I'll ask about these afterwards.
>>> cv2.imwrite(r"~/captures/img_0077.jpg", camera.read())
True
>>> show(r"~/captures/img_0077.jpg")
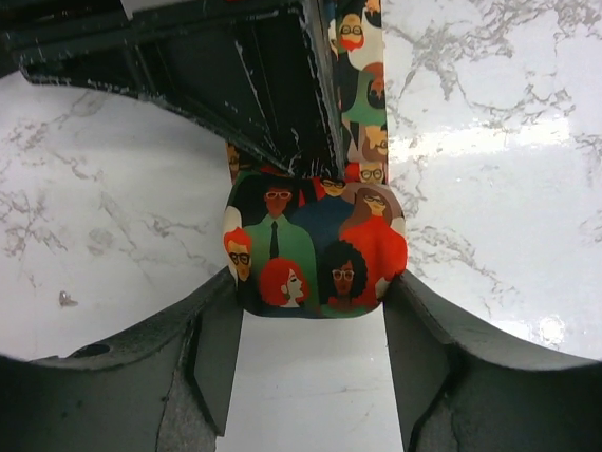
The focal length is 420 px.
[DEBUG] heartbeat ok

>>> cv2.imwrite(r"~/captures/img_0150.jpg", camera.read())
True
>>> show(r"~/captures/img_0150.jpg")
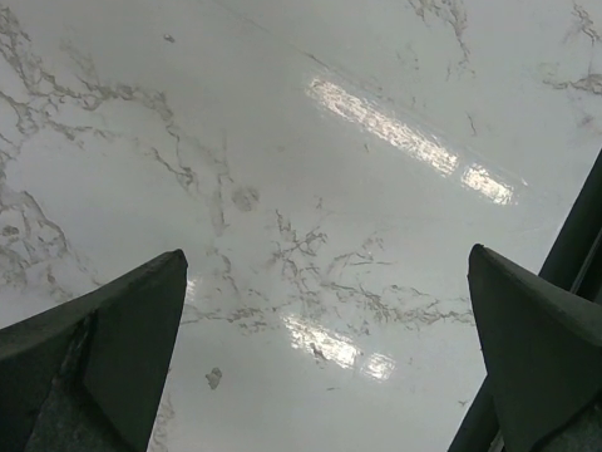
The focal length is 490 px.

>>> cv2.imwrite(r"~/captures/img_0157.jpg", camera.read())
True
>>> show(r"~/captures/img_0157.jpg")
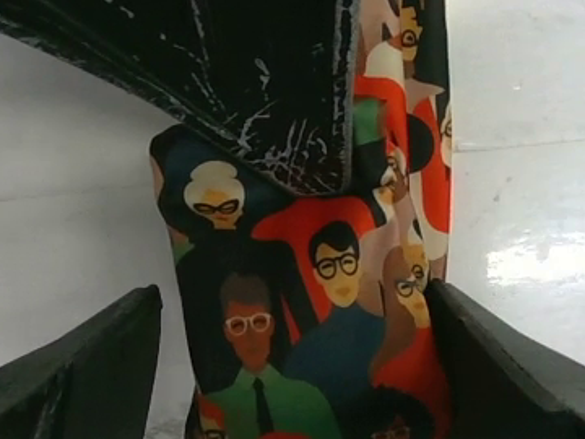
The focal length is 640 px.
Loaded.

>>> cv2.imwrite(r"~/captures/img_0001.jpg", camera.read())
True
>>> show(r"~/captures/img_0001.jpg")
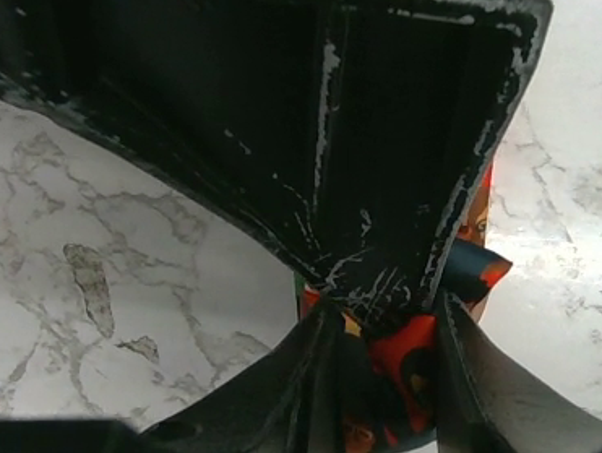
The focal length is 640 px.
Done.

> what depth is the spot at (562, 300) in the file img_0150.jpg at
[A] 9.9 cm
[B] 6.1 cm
A
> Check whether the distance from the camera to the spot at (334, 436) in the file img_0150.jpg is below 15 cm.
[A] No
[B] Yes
A
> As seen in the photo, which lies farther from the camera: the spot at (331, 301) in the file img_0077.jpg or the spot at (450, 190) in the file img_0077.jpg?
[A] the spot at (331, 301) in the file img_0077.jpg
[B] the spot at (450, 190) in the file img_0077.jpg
B
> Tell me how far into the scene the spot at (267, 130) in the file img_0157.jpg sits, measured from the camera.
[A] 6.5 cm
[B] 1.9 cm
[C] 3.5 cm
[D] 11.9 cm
D
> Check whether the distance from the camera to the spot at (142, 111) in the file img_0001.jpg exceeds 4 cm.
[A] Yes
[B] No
A
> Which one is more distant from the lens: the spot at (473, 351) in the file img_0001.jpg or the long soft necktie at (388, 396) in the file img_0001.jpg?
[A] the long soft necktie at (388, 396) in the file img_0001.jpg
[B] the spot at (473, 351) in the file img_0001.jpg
A
